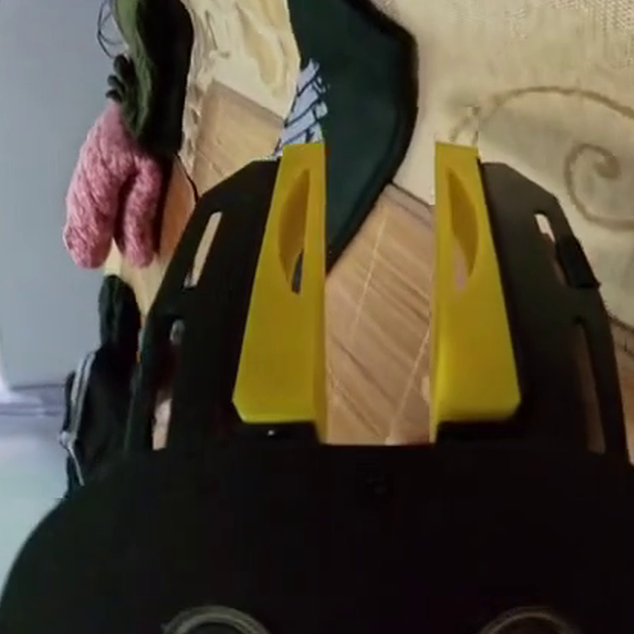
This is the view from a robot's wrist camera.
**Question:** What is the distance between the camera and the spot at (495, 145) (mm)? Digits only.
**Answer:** 202

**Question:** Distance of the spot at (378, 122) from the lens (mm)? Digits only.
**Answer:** 262

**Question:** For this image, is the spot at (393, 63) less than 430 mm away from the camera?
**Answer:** Yes.

